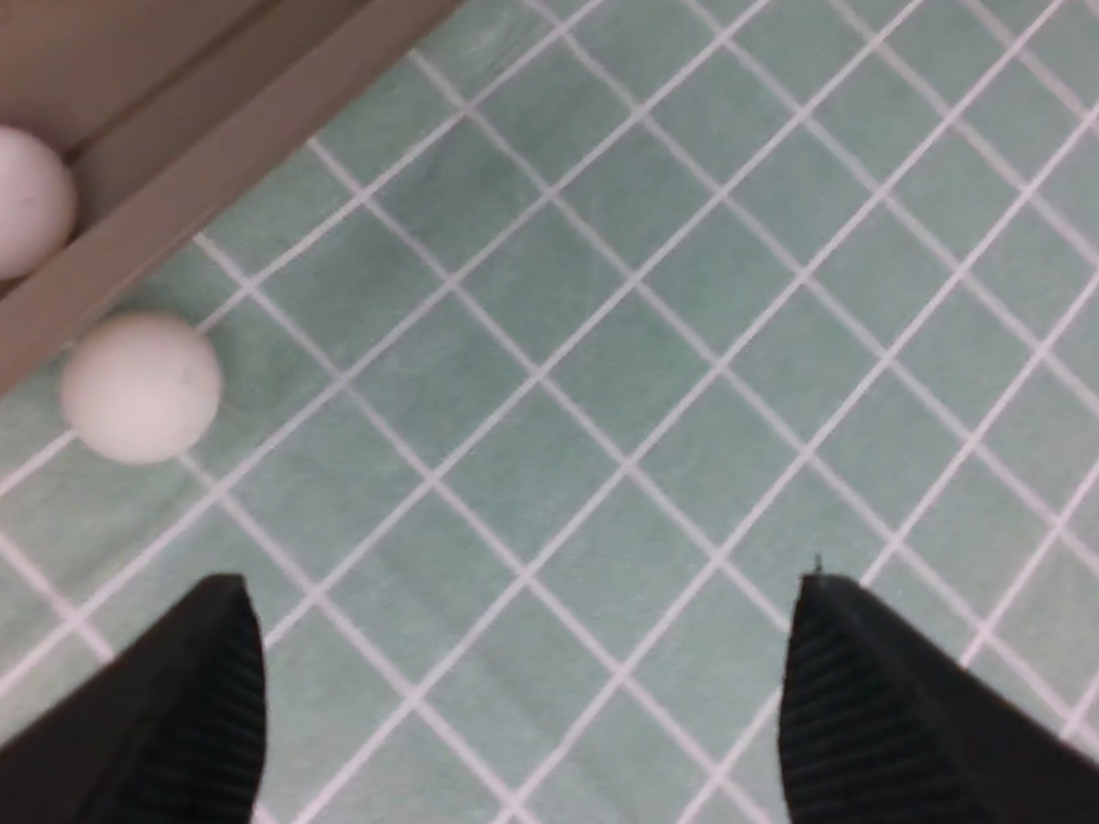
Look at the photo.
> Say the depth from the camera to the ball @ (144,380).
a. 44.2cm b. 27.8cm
b
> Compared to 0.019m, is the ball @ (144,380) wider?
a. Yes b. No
a
